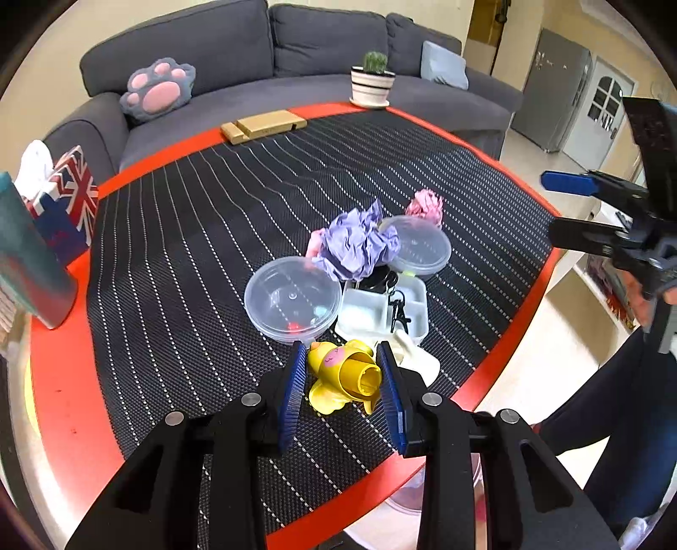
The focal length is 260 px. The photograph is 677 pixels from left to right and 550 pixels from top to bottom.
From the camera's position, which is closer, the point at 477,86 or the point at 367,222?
the point at 367,222

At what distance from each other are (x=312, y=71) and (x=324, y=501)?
4.315 feet

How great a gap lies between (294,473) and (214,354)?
0.090m

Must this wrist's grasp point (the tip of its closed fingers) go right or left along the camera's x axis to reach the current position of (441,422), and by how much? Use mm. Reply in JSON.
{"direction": "right", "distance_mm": 30}

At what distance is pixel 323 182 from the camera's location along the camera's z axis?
25.4 cm

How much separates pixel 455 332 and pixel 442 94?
1179 mm

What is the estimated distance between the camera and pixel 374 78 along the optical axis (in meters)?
0.394

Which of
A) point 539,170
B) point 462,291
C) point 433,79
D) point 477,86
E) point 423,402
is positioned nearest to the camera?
point 423,402

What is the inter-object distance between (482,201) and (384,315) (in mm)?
237

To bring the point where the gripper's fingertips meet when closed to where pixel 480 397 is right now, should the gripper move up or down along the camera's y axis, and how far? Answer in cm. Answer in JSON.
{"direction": "down", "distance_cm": 4.1}

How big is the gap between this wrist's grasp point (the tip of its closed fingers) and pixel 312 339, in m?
0.021

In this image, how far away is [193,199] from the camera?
242mm

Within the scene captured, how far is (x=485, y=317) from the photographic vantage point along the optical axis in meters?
0.186

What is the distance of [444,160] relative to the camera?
33.7cm

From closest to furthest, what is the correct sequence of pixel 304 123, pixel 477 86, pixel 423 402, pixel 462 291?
pixel 423 402, pixel 462 291, pixel 304 123, pixel 477 86

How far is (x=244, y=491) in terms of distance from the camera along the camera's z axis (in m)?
0.043

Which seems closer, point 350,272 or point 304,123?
point 350,272

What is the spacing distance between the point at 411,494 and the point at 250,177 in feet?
2.020

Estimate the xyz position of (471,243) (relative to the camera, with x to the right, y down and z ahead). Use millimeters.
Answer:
(131, -43, 236)

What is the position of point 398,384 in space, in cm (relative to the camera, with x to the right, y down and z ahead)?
(2.0, 3.4, 8.6)

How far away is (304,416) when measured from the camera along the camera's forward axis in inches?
5.41

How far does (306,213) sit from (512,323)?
0.684 ft

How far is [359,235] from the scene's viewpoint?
0.148 meters

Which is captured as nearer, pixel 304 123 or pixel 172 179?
pixel 172 179

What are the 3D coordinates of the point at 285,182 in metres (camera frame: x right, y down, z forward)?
(-0.060, -0.111, 0.260)

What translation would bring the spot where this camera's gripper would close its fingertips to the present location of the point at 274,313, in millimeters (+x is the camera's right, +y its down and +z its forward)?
(-39, -19, 21)

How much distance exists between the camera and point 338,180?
0.259m
